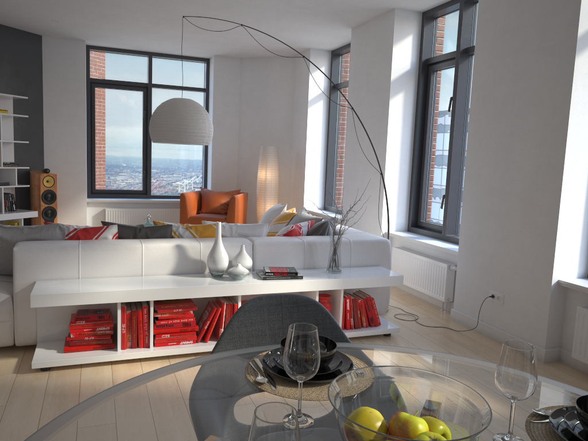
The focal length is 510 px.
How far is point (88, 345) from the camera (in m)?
3.371
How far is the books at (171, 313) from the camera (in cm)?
352.1
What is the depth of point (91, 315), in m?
3.357
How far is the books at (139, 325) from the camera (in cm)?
344.5
